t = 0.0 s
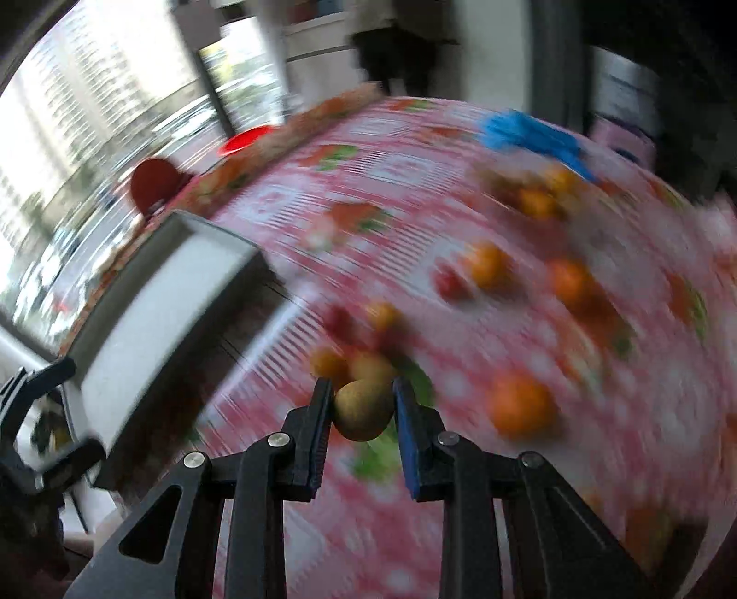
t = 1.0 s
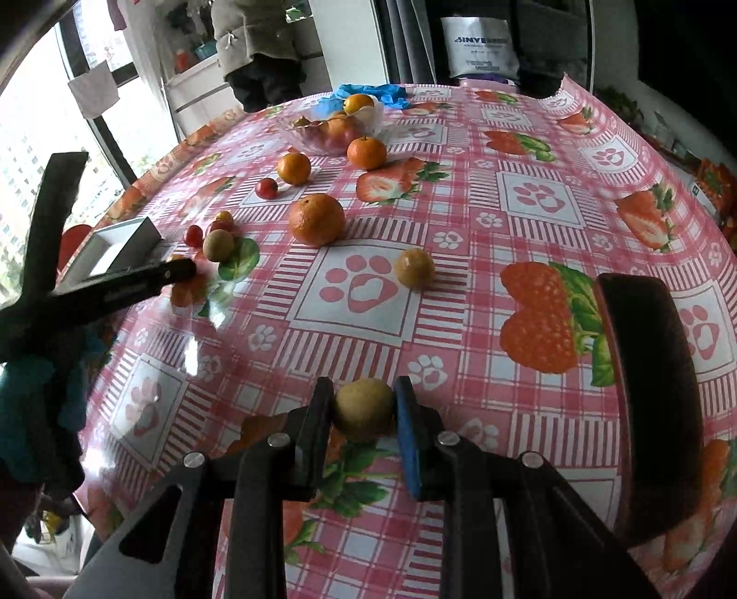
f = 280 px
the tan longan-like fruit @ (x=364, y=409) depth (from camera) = 100 millimeters.
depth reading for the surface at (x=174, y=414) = 144 millimeters.
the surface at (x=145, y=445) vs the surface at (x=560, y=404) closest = The surface at (x=560, y=404).
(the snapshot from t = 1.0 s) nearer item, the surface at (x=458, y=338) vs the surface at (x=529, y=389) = The surface at (x=529, y=389).
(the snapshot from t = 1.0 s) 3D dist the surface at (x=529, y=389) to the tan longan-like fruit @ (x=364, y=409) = 84 millimeters.
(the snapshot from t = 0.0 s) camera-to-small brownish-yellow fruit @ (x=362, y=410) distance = 101 millimeters.
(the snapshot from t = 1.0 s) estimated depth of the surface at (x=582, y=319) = 130 millimeters.
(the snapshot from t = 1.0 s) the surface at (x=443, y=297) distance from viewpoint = 157 millimeters.
